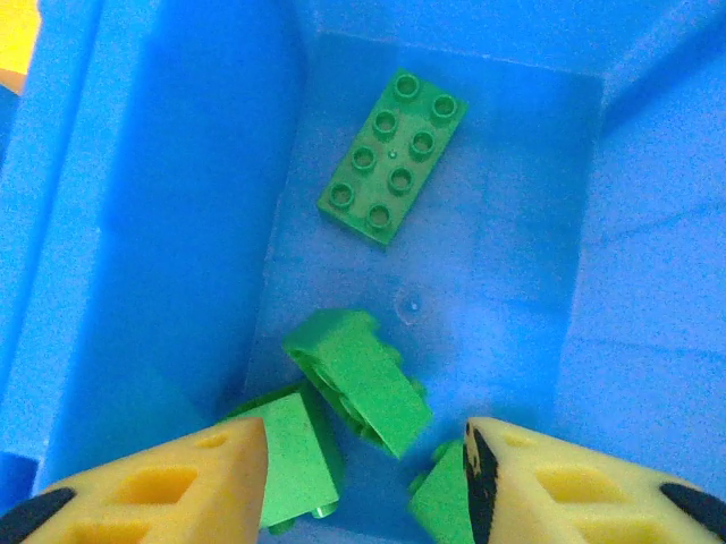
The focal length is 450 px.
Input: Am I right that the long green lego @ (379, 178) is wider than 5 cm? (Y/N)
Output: N
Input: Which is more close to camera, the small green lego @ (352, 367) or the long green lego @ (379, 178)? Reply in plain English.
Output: Looking at the small green lego @ (352, 367) and the long green lego @ (379, 178), the camera sits closer to the small green lego.
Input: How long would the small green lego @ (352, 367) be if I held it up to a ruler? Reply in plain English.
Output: The span of the small green lego @ (352, 367) along its longest direction is 5.9 cm.
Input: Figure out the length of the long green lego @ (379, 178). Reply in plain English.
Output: The true length of the long green lego @ (379, 178), not its pixel size, is 6.4 cm.
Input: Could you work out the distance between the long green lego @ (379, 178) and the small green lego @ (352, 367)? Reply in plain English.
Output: The segment joining the long green lego @ (379, 178) and the small green lego @ (352, 367) has a length of 7.2 cm.
